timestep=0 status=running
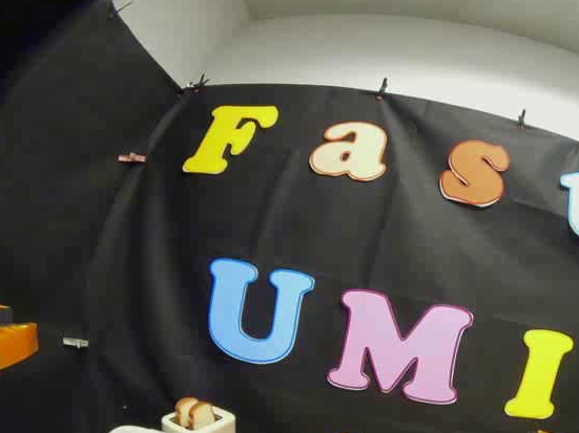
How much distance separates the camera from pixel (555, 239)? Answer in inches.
About 30.8 inches
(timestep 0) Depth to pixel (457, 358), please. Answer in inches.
About 28.8 inches
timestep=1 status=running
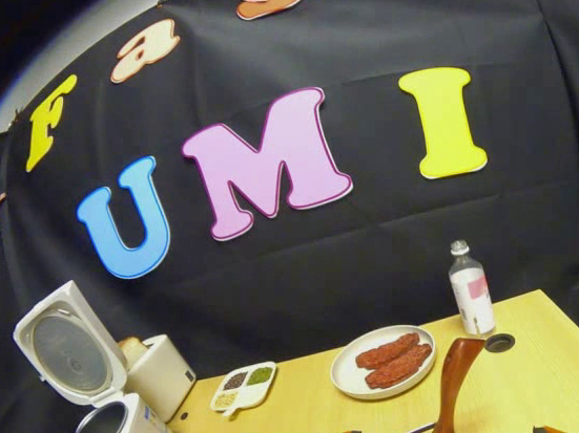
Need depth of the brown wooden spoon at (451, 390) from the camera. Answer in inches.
About 9.1 inches
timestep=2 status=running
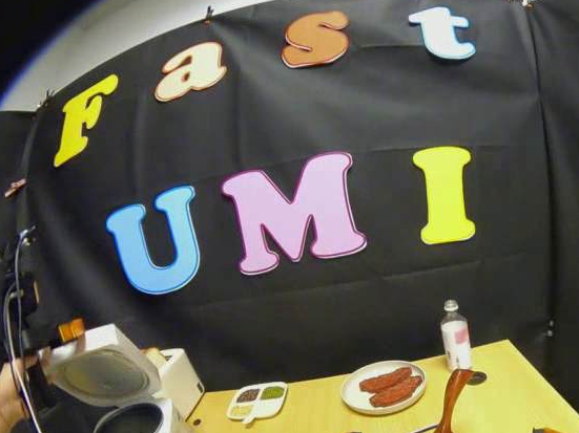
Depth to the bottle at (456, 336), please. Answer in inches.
About 23.7 inches
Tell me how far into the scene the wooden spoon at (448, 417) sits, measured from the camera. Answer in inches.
About 13.6 inches
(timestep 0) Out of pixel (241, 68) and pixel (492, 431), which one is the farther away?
Pixel (241, 68)
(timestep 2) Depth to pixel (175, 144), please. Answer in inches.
About 39.3 inches
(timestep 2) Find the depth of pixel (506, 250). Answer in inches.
About 32.1 inches
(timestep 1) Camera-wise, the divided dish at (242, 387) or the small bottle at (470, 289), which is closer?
The small bottle
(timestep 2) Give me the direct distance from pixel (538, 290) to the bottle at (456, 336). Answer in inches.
About 17.6 inches
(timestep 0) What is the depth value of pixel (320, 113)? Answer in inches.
About 46.8 inches
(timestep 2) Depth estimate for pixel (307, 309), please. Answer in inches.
About 36.0 inches
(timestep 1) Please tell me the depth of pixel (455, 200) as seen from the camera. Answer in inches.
About 27.0 inches
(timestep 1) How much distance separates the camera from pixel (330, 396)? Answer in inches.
About 20.3 inches
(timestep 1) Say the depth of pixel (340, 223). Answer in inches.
About 29.7 inches
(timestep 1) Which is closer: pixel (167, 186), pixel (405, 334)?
Pixel (405, 334)
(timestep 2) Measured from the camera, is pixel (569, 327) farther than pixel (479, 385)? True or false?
True
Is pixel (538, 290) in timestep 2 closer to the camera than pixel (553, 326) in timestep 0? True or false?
False
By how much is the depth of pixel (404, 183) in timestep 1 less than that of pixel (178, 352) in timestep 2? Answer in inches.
6.8 inches
